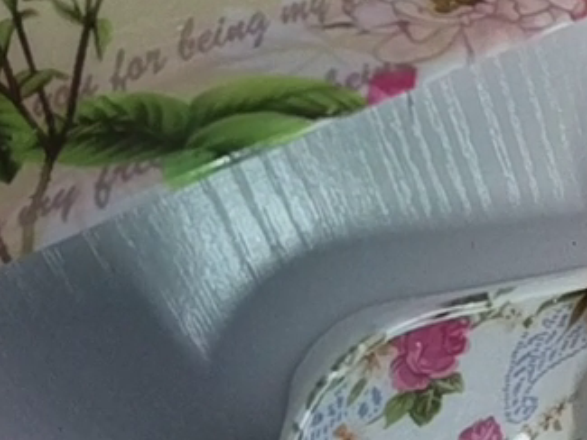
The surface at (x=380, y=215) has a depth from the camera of 9.6cm.
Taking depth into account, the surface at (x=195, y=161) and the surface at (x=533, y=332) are 7.9cm apart.
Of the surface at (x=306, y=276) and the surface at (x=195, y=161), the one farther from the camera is the surface at (x=306, y=276).
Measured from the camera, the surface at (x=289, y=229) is 9.2cm away.
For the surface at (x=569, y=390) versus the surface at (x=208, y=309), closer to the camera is the surface at (x=208, y=309).
